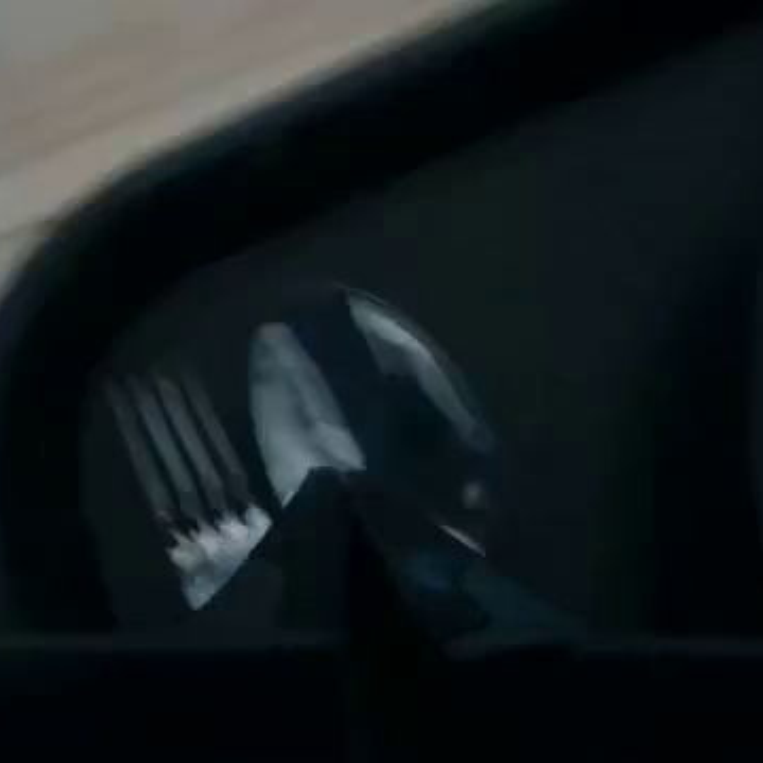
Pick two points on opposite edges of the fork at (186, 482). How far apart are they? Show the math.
Actual span ≈ 2.2 cm
Endpoints: (147, 499), (237, 462)
Span in the image = √((237 − 147)² + (499 − 462)²) = 97 px
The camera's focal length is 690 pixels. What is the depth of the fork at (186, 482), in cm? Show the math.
Depth = focal length × actual span ÷ span in the image = 690 × 2.2 ÷ 97 = 15.6 cm
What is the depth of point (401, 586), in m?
0.068
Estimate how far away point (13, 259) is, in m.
0.189
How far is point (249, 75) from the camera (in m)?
0.198
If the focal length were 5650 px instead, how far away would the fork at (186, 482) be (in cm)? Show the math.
Depth = focal length × actual span ÷ span in the image = 5650 × 2.2 ÷ 97 = 128.1 cm
